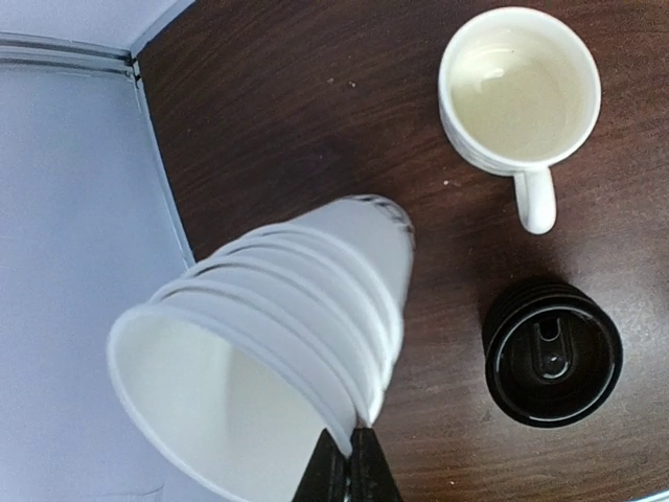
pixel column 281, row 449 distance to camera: 12.2 centimeters
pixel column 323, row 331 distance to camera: 9.8 centimeters
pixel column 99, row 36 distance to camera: 30.1 centimeters
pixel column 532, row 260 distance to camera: 25.0 centimeters
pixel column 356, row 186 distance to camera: 28.6 centimeters
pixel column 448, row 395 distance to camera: 30.3 centimeters
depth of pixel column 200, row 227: 35.7 centimeters
